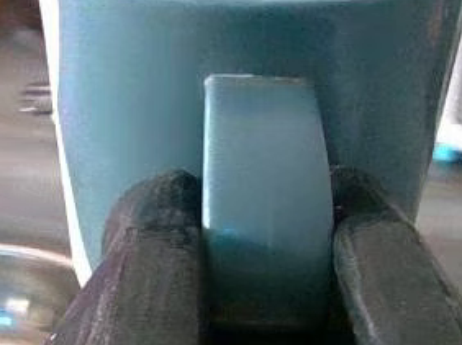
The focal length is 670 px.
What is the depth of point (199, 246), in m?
0.071
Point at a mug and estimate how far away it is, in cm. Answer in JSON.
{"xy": [253, 41], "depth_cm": 8.5}
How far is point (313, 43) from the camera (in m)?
0.085
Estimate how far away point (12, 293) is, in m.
0.228
